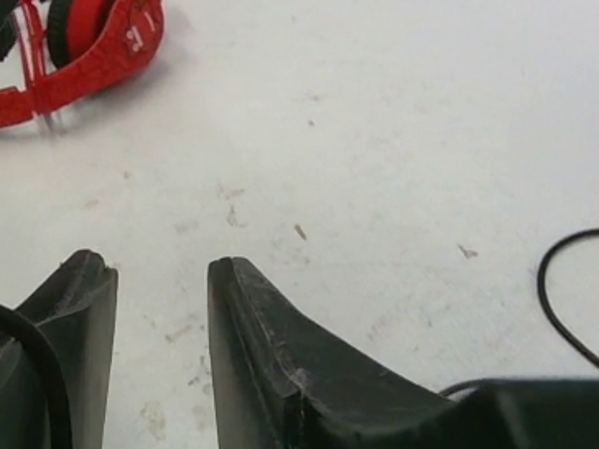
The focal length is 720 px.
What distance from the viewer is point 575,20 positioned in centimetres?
55.7

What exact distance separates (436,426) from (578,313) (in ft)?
1.221

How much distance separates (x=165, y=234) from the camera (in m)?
0.429

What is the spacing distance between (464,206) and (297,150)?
0.359 feet

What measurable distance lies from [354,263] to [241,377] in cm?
31.1

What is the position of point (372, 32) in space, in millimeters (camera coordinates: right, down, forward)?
(54, -148, 559)

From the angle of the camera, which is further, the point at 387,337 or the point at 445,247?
the point at 445,247

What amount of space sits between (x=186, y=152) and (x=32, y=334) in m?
0.392

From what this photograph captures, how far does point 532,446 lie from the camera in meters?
0.035

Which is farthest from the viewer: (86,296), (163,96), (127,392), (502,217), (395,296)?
(163,96)

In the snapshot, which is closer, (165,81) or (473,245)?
(473,245)

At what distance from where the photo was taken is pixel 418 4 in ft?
1.910

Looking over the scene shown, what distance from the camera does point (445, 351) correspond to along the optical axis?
1.228 ft

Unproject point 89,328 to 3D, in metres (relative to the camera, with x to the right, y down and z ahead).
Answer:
(-0.034, 0.017, 0.113)

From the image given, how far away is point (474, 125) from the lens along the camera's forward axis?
48.5 centimetres

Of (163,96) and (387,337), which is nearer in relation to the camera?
(387,337)

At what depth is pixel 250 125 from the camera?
19.35 inches

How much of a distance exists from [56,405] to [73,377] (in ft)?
0.035

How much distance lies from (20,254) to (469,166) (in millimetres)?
281

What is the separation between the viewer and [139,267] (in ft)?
1.351

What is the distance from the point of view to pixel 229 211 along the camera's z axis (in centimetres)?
44.0

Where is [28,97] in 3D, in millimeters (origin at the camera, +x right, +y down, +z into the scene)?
(-185, -87, 464)

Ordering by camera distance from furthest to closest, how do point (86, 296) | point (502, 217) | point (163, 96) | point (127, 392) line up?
point (163, 96) → point (502, 217) → point (127, 392) → point (86, 296)
